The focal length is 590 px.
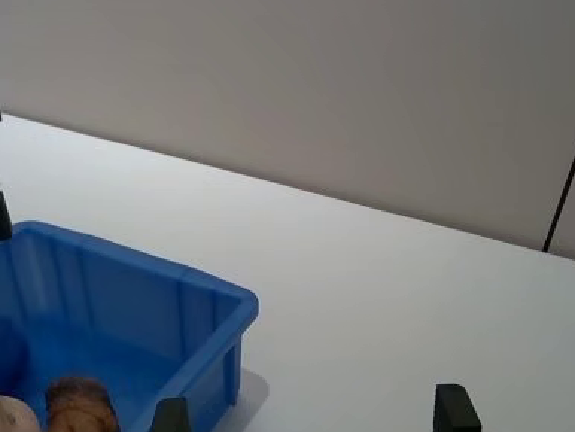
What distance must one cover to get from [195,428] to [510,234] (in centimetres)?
36.0

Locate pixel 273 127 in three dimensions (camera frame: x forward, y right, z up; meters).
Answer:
(0.599, -0.014, 0.088)

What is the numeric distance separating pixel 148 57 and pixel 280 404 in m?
0.412

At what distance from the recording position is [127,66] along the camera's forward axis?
639 millimetres

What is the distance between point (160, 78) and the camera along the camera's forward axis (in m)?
0.628

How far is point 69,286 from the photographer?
1.281 ft

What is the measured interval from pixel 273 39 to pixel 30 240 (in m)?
0.294

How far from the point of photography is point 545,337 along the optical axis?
16.72 inches

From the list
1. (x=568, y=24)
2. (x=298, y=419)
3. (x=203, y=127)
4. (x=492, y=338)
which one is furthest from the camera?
(x=203, y=127)

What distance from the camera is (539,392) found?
1.228 ft

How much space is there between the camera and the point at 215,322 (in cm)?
34.7

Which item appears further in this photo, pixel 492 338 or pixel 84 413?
pixel 492 338

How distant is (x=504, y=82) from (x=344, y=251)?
192 millimetres

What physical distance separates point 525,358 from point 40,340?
332 mm

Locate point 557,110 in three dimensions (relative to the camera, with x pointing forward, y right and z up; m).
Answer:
(0.481, 0.220, 0.085)

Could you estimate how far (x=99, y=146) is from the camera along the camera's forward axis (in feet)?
2.180

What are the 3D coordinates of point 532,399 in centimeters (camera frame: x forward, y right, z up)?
(36.9, 15.9, -11.9)

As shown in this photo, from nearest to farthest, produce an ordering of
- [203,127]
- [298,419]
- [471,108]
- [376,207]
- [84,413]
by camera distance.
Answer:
[84,413] < [298,419] < [471,108] < [376,207] < [203,127]

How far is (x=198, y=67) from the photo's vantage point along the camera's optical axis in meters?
0.604

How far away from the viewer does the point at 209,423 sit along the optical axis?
0.327m

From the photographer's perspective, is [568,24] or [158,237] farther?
[158,237]

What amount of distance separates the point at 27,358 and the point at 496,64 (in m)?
0.417
